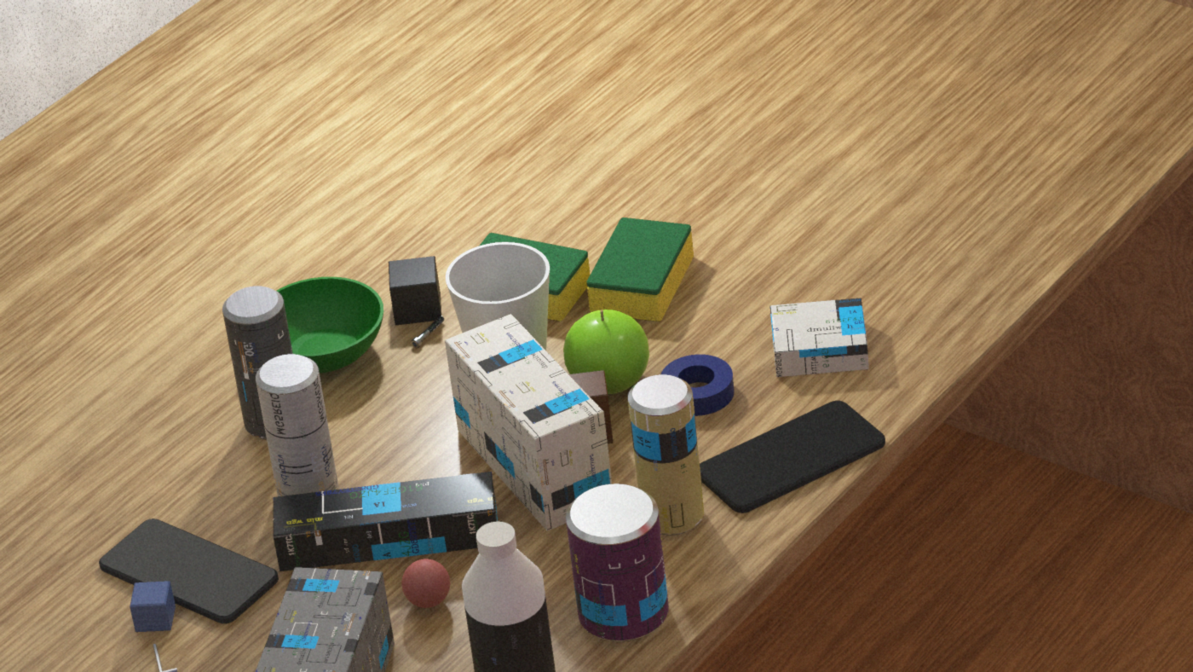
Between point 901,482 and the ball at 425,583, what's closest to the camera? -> The ball at 425,583.
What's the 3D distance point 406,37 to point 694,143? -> 1.2 feet.
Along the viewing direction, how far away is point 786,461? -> 10.1 feet.
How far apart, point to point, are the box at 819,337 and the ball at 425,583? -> 1.5 feet.
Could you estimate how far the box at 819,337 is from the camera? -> 10.5 feet.
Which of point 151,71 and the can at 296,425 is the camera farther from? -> Point 151,71.
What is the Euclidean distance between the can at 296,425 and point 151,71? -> 2.5 feet.
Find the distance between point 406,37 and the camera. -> 12.2 feet.
